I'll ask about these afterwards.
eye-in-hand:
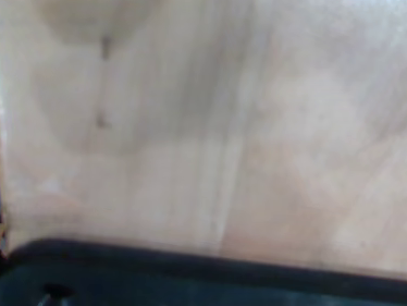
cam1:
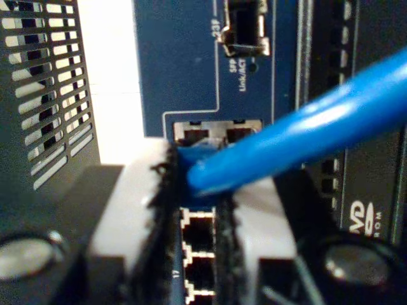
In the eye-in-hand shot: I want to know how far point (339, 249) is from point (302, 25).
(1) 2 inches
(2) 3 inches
(1)
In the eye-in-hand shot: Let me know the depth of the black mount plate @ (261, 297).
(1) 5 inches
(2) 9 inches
(1)
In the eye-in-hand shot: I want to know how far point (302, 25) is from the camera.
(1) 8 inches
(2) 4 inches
(2)
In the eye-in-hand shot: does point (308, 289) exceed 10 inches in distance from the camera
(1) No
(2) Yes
(1)
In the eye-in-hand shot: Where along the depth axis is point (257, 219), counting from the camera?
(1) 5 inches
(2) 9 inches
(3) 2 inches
(1)
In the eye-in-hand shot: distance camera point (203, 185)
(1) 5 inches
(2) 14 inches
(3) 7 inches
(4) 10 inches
(1)
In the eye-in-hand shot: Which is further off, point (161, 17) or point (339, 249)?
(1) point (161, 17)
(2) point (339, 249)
(2)
